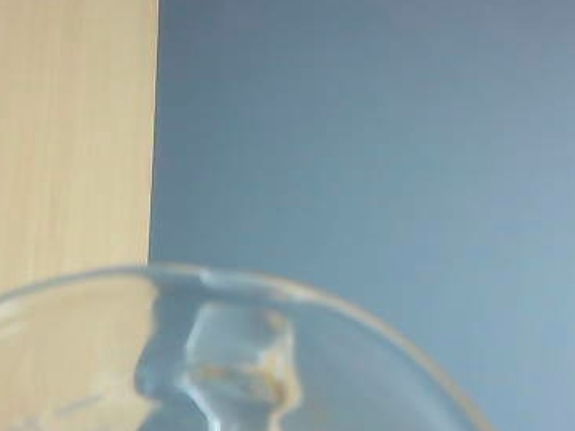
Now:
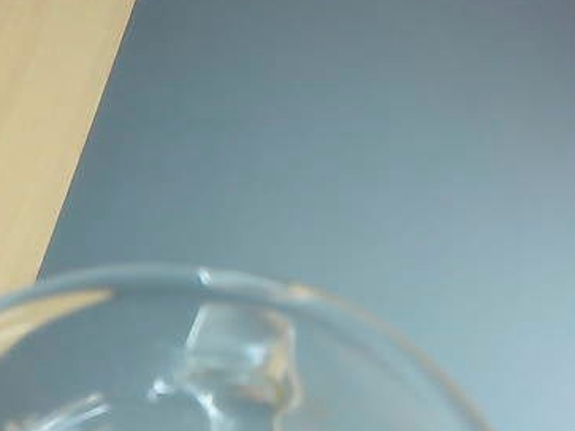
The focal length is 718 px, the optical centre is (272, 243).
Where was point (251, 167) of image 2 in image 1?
[322, 155]
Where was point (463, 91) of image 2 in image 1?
[513, 8]
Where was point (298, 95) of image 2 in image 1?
[347, 71]
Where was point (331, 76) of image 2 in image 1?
[375, 41]
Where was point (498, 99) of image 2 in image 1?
[552, 3]
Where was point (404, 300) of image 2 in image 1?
[516, 237]
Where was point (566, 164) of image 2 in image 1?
out of view
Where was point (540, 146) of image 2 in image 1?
out of view
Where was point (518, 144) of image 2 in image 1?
out of view
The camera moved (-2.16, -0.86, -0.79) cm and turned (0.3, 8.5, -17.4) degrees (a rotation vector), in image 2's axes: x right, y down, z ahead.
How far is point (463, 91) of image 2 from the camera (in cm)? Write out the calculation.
Match in image 1: (513, 8)
Lens distortion: small
With the camera's turn undone = (513, 8) rotated by (-0.3, -8.5, 17.4) degrees = (456, 86)
Parallax in x = 456 - 463 = -7 px, too small to triangulate
Depth ~ 162.5 cm
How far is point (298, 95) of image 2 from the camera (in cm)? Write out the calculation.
Match in image 1: (347, 71)
Lens distortion: small
With the camera's turn undone = (347, 71) rotated by (-0.3, -8.5, 17.4) degrees = (289, 91)
Parallax in x = 289 - 298 = -9 px, too small to triangulate
Depth ~ 164.6 cm
